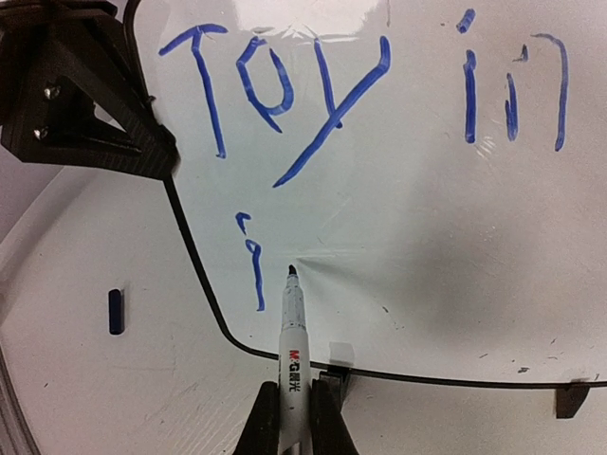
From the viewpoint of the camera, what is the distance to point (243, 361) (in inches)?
8.98

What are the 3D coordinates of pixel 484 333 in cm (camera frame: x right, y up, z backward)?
(9.5, -5.3, -14.2)

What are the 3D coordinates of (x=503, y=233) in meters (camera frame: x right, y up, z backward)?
(0.081, -0.002, -0.112)

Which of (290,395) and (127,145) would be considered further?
(127,145)

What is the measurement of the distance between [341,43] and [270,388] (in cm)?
11.0

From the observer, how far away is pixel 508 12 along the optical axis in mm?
69

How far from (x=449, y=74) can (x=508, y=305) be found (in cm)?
10.7

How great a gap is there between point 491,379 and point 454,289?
0.083 meters

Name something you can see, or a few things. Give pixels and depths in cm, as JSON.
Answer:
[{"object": "small dark cap", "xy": [115, 311], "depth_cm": 27.0}, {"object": "marker", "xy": [291, 332], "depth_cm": 10.7}, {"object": "tabletop", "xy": [114, 398], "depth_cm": 22.7}, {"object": "whiteboard", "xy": [427, 265], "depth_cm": 13.2}]

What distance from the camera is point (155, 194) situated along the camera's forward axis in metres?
0.352

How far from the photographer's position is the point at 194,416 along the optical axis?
210mm

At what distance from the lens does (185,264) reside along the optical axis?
0.288 metres

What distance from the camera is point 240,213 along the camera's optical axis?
14.8 centimetres

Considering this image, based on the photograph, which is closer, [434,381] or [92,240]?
[434,381]

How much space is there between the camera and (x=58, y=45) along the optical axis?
0.301ft

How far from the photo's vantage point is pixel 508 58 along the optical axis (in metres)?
0.078

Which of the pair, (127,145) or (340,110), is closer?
(340,110)

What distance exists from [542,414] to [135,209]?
42.9 centimetres
